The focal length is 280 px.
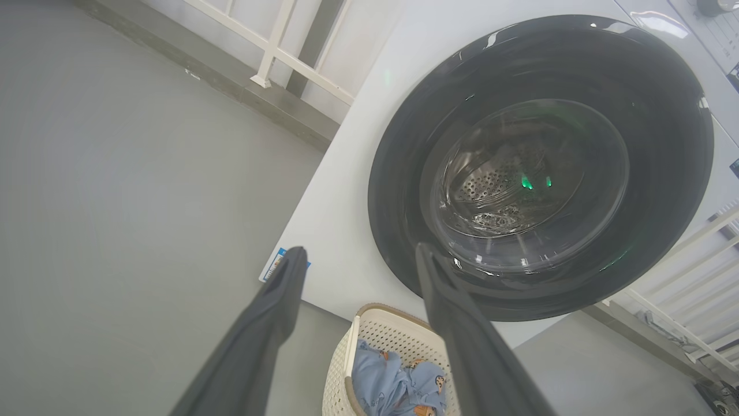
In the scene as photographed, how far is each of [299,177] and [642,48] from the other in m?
0.909

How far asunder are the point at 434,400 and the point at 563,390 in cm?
75.8

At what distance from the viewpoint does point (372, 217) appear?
45.8cm

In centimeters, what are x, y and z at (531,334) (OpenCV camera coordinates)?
(37.1, 25.6, 64.3)

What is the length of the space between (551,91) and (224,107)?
1.111 meters

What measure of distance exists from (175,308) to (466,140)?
57.1 cm

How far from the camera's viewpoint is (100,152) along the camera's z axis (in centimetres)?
63.6

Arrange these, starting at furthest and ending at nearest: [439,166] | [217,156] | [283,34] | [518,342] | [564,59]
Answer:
[283,34]
[217,156]
[518,342]
[439,166]
[564,59]

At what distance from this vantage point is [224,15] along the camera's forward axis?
3.584 feet

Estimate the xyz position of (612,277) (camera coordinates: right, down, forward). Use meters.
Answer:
(0.419, 0.094, 0.476)

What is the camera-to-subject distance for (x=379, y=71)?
371mm

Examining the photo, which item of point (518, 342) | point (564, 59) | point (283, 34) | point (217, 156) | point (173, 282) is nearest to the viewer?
point (564, 59)

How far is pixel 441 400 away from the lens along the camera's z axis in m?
0.560

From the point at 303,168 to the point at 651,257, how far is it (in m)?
0.986

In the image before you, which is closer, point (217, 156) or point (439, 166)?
point (439, 166)

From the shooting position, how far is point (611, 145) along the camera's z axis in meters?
0.396

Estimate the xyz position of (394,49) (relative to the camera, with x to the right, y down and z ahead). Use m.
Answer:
(0.031, -0.220, 0.355)

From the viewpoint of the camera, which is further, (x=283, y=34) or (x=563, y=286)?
(x=283, y=34)

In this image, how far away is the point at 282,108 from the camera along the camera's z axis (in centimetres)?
116.4

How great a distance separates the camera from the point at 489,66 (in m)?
0.334

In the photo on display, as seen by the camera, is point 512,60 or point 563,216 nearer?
point 512,60

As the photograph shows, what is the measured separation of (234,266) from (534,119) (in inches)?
24.80

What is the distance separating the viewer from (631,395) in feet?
4.022
